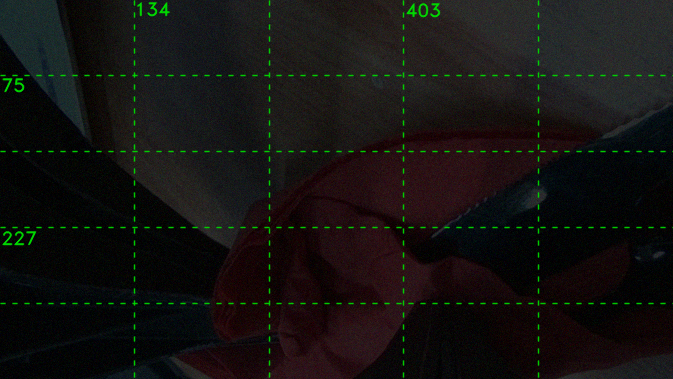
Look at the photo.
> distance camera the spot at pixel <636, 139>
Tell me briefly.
Estimated at 9.6 cm.
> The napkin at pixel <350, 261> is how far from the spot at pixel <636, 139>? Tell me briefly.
Around 7.8 cm.
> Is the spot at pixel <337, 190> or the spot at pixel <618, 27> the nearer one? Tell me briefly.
The spot at pixel <618, 27> is in front.
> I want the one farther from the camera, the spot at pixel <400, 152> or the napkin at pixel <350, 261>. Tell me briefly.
It's the napkin at pixel <350, 261>.
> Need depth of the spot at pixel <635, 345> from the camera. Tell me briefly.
Roughly 10.7 cm from the viewpoint.
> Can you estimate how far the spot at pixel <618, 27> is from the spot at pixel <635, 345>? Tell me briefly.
Straight line: 5.5 cm.
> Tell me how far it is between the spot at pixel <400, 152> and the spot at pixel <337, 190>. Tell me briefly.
Just about 2.2 cm.
